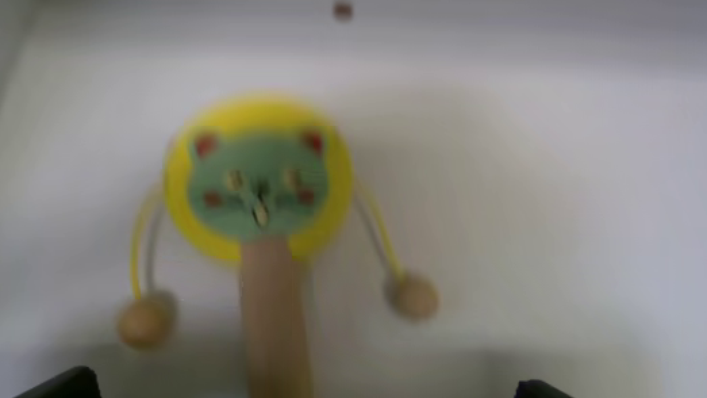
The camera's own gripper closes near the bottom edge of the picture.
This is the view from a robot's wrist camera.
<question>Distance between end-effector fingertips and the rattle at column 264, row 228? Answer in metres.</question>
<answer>About 0.046 meters.</answer>
